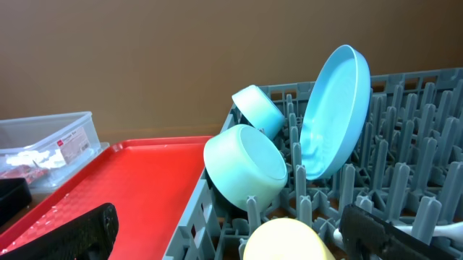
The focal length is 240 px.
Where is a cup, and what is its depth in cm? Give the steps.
Position in the image: (262, 114)
Edge pixels: (241, 89), (278, 131)
Span in pixels = √((278 − 241)² + (131 − 89)²) = 56 px
Real span ≈ 10.3 cm
Depth = focal length × real span / span in pixels = 240 × 10.3 / 56 = 44.1 cm
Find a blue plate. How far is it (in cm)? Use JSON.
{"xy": [336, 109], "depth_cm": 34.2}
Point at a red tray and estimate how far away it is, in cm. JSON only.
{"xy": [142, 175], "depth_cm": 47.1}
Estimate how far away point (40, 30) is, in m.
0.618
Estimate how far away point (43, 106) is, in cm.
73.3
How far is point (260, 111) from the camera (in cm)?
41.2
